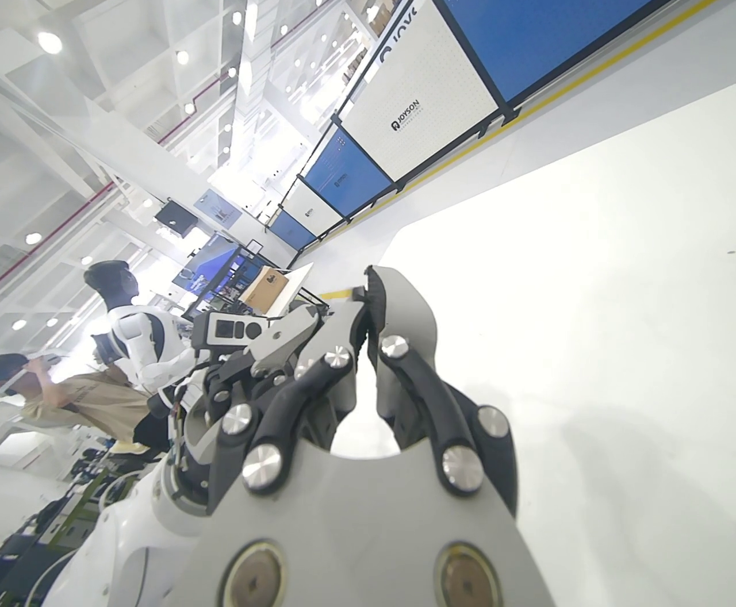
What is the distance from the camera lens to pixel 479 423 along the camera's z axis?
70mm

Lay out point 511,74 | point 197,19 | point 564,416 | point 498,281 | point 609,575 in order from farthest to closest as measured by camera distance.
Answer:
1. point 197,19
2. point 511,74
3. point 498,281
4. point 564,416
5. point 609,575

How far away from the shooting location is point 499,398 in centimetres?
25.7

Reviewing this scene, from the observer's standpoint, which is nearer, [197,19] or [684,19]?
[684,19]

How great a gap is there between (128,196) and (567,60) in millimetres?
5599

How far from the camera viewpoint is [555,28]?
61.90 inches

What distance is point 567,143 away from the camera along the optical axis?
4.861 ft

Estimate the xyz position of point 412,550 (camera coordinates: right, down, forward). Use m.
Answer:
(0.005, 0.050, 0.048)

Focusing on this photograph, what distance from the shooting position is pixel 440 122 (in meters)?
2.294

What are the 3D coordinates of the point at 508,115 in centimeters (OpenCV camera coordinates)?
(98.3, -137.4, 208.6)

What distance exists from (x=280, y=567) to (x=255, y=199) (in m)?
5.993

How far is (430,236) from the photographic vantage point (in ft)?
1.838

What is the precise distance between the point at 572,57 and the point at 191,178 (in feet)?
14.889

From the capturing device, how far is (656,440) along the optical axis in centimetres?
16.6

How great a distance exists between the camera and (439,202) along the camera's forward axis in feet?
7.336

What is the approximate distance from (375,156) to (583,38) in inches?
72.77

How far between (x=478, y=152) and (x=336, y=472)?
2.595m

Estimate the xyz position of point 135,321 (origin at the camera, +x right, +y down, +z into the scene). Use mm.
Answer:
(-1070, 156, 1087)

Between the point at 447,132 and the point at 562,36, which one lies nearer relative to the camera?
the point at 562,36

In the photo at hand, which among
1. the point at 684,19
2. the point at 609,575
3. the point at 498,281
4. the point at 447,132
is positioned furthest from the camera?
the point at 447,132

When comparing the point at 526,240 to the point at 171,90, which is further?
the point at 171,90

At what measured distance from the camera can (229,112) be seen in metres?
4.780

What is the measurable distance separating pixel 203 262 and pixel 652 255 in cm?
497.2
